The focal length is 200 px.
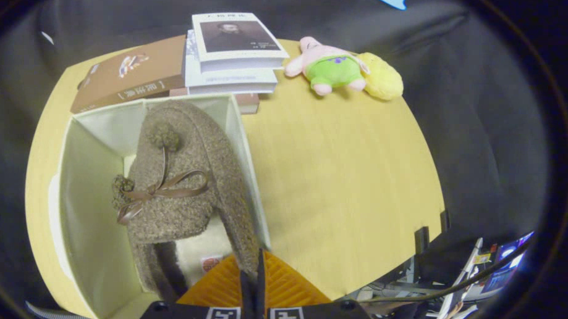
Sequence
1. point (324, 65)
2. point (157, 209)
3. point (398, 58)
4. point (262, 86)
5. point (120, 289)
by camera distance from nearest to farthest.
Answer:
point (157, 209)
point (120, 289)
point (262, 86)
point (324, 65)
point (398, 58)

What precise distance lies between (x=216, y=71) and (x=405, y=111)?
634 mm

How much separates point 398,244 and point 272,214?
1.034 ft

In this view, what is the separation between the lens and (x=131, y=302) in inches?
5.67

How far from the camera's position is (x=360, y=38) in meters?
0.714

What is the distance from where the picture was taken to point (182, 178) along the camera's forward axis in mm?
118

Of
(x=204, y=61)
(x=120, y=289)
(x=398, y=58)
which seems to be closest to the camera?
(x=120, y=289)

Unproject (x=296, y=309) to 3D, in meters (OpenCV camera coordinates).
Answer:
(0.008, 0.070, 0.061)

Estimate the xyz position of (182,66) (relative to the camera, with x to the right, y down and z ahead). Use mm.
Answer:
(-182, -208, 312)

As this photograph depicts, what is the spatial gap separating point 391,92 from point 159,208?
644mm

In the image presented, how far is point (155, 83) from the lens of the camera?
0.965ft

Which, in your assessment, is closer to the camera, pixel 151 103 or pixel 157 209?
pixel 157 209

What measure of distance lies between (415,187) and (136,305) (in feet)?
2.145

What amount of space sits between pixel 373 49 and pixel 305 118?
0.738 meters

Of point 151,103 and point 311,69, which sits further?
point 311,69

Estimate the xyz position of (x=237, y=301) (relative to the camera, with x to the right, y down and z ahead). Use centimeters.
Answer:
(-1.9, 7.6, 7.1)

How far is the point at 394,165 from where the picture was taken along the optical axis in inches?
18.71

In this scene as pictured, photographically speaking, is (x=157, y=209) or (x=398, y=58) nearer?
(x=157, y=209)

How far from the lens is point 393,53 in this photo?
81.5 cm

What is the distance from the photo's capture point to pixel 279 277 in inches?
3.81

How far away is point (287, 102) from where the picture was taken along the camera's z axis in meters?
0.461

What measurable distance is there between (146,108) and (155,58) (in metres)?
0.242

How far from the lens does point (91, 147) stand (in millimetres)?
171
